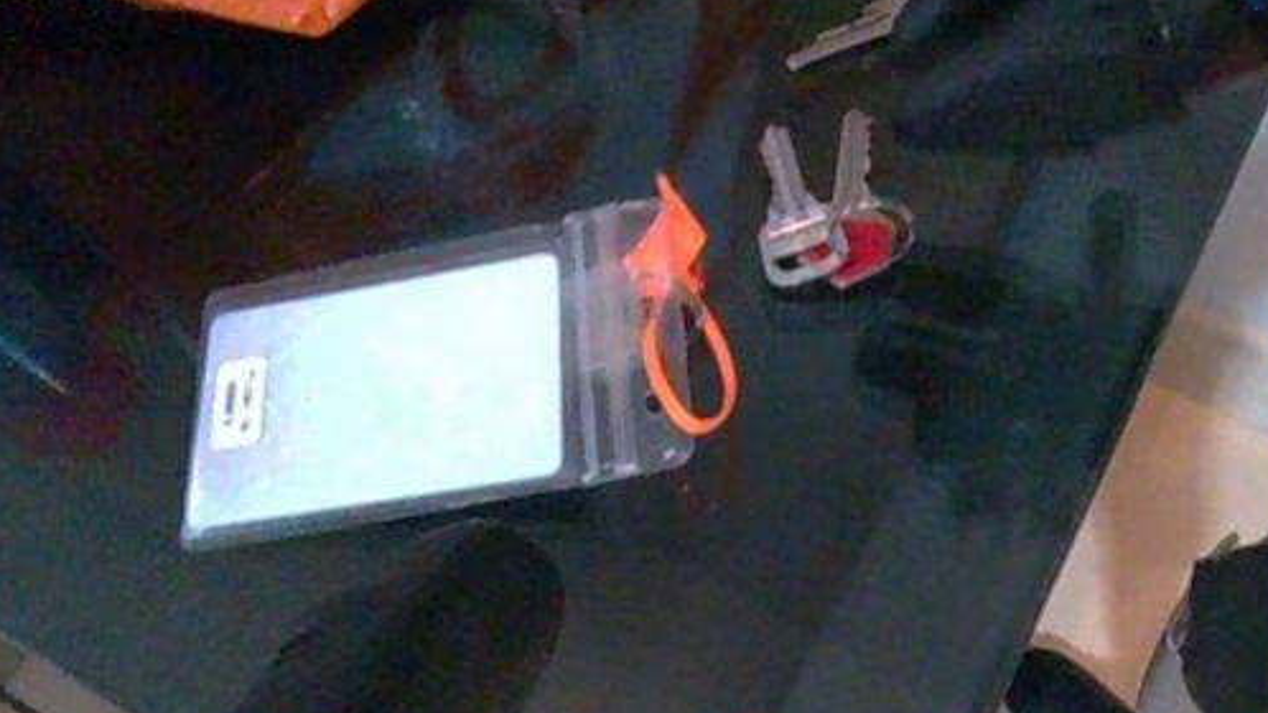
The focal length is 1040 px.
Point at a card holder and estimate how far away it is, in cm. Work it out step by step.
Location: (411, 388)
Edges: (194, 416), (642, 337)
Apparent span = √((642 - 194)² + (416 - 337)²) = 455 px
True span ≈ 10.3 cm
Distance from the camera = focal length · true span / apparent span = 1040 · 10.3 / 455 = 23.5 cm
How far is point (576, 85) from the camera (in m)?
0.271
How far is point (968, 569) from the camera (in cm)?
23.3
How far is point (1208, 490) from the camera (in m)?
0.836
